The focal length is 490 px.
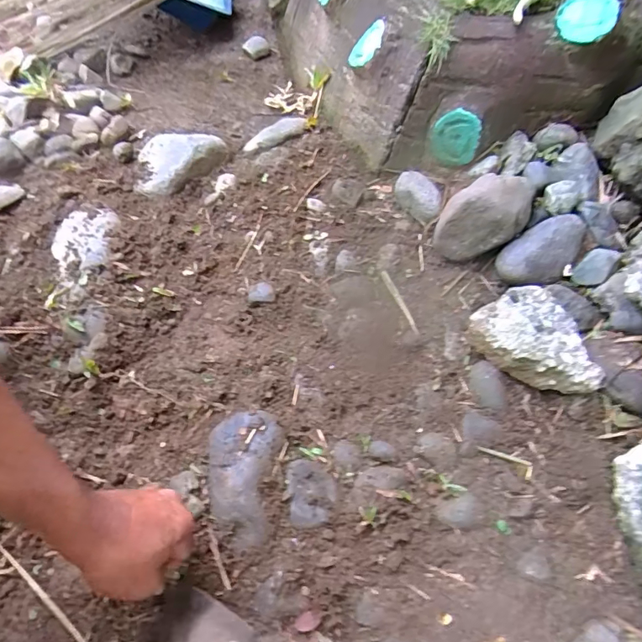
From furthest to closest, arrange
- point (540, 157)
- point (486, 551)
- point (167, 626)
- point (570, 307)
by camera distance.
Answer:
1. point (540, 157)
2. point (570, 307)
3. point (486, 551)
4. point (167, 626)

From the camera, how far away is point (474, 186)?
0.587 m

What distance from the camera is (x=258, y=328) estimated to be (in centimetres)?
58.5

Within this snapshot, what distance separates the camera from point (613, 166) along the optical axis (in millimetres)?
647

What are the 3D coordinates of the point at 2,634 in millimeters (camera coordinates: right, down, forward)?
(-280, 275, 426)

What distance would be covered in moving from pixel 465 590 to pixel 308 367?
0.881 ft

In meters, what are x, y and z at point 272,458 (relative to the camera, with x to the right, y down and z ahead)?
(-0.048, 0.136, 0.481)

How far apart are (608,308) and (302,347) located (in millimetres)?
362

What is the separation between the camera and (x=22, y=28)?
2.760 feet

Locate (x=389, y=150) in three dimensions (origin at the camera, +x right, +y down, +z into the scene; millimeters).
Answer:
(95, -236, 674)

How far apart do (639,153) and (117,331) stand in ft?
2.187

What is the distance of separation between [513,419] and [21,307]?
1.904ft

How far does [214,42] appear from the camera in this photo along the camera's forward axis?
955mm

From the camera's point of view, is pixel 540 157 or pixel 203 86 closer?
pixel 540 157

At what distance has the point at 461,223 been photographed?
59.4 centimetres

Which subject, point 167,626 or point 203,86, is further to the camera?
point 203,86

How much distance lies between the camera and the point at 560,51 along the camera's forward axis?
62.7 centimetres

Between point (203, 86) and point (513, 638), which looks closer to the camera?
point (513, 638)

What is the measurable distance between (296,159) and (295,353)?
0.324 meters

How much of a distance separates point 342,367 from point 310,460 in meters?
0.111

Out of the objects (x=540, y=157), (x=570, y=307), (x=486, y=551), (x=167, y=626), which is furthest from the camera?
(x=540, y=157)

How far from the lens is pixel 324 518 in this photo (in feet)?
1.536

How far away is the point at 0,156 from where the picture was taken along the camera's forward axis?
672 millimetres
